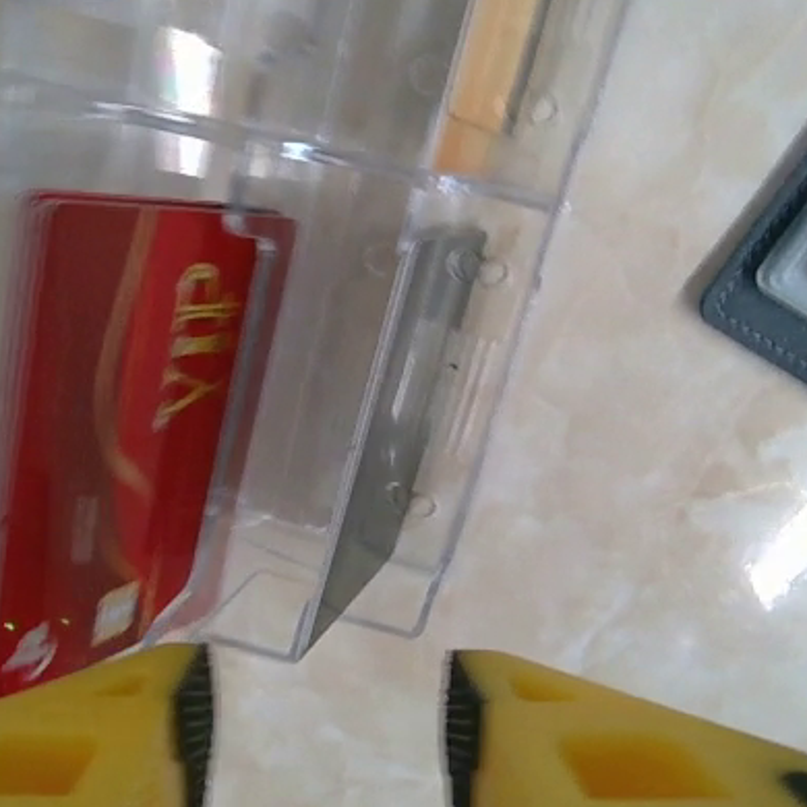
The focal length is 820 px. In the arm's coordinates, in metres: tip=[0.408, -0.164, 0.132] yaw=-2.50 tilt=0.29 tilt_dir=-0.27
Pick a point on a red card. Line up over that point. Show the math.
Red card: pixel (141, 315)
Where the gripper would land: (412, 427)
Gap right in the picture ≈ -0.036 m
Gap up in the picture ≈ 0.037 m
Picture right, in the arm's axes = (cos(yaw), sin(yaw)) = (cos(-2.50), sin(-2.50)) = (-0.801, -0.598)
Picture up, in the arm's axes = (-sin(yaw), cos(yaw)) = (0.598, -0.801)
Move = gap right × picture right + gap up × picture up = -0.036 × (-0.801, -0.598) + 0.037 × (0.598, -0.801) = (0.051, -0.008) m
New position = tip + move = (0.408, -0.164) + (0.051, -0.008) = (0.459, -0.172) m
Distance to move = √(0.051² + (-0.008)²) = 0.052 m
Lined up before moving (within 0.02 m)? 0.052 ≥ 0.02, so no
